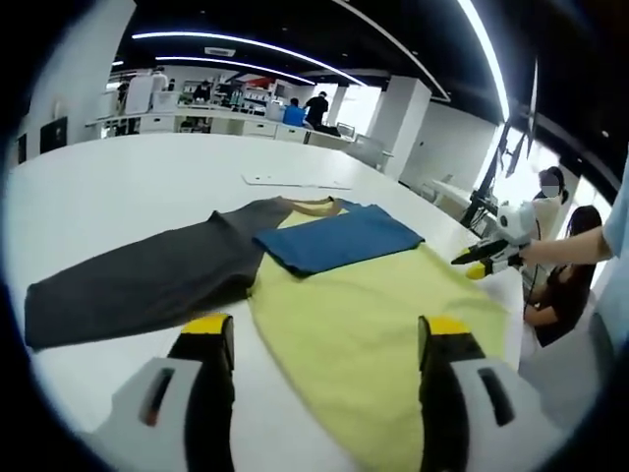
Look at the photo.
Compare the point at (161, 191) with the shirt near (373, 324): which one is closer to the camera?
Pretty sure it's the shirt near (373, 324).
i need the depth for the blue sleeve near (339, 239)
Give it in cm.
Maybe 31.0 cm.
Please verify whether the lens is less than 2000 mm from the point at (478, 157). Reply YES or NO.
NO
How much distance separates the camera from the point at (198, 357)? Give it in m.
0.061 m.
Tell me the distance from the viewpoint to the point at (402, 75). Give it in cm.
342.5 cm, roughly.
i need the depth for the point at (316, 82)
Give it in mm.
Around 5602 mm.
